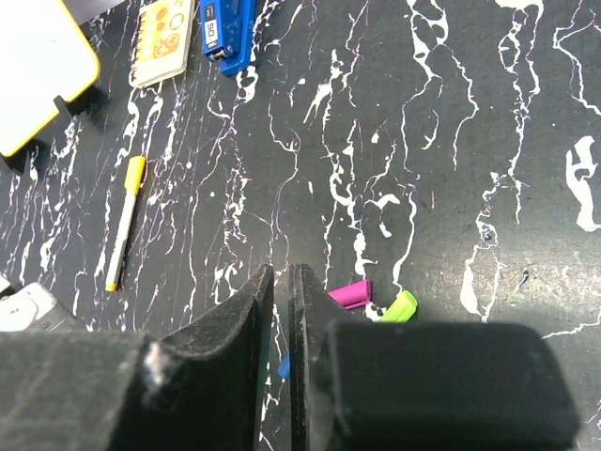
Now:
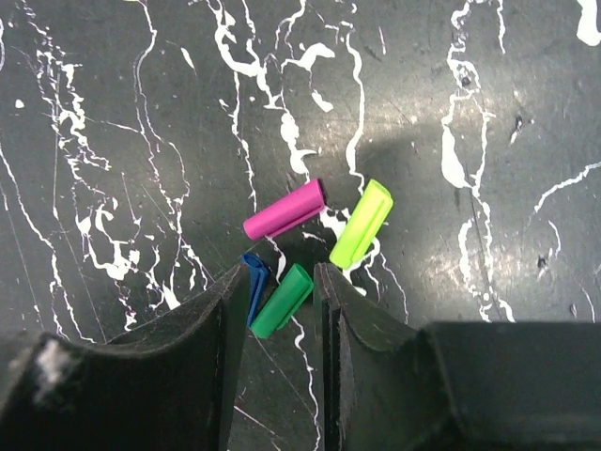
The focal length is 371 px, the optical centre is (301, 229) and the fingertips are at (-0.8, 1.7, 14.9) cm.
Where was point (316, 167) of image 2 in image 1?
[371, 273]
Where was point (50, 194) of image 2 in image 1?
[207, 249]
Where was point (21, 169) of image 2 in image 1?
[197, 231]
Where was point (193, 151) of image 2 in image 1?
[297, 244]
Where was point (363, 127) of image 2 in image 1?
[409, 253]
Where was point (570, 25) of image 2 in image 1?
[571, 215]
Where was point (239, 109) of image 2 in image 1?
[332, 224]
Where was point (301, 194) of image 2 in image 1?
[355, 288]
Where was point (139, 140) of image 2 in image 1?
[268, 229]
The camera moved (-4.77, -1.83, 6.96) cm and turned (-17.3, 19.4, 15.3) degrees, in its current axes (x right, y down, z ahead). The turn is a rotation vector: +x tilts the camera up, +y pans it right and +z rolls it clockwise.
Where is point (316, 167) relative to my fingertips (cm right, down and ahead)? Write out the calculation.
Same point in image 1: (371, 273)
Lens distortion: small
Without the rotation = (371, 273) rotated by (17.3, -19.4, -15.3) degrees = (239, 157)
Parallax in x = 239 - 316 = -77 px
Pixels from centre = 239 - 301 = -62 px
Depth = (focal length · move right - pixels from centre · move ahead) / parallax = (371 · (-4.77) - (-62) · 6.96) / (-77) = (-1769.67 - (-431.52)) / (-77) = -1338.15 / (-77) = 17.4 cm
Right of the camera = (x - centre x) · depth / focal length = (316 - 301) · 17.4 / 371 = 0.7 cm
Down from the camera = (y - centre y) · depth / focal length = (167 - 229) · 17.4 / 371 = -2.9 cm
Offset = (right, down, depth) - fingertips = (0.7, -2.9, 17.4) - (-0.8, 1.7, 14.9) = (1.5, -4.6, 2.5) cm
Between the fingers? no
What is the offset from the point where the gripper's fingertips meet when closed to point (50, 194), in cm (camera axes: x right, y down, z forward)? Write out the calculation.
Same point in image 1: (207, 249)
Lens distortion: small
Without the rotation = (207, 249) rotated by (17.3, -19.4, -15.3) degrees = (46, 178)
Parallax in y = 178 - 194 = -16 px
Pixels from centre = 178 - 229 = -51 px
Depth = (focal length · move down - pixels from centre · move ahead) / parallax = (371 · (-1.83) - (-51) · 6.96) / (-16) = (-678.93 - (-354.96)) / (-16) = -323.97 / (-16) = 20.2 cm
Right of the camera ≈ -13.9 cm
Down from the camera ≈ -1.9 cm
Offset = (right, down, depth) - fingertips = (-13.9, -1.9, 20.2) - (-0.8, 1.7, 14.9) = (-13.1, -3.6, 5.3) cm
Between the fingers? no
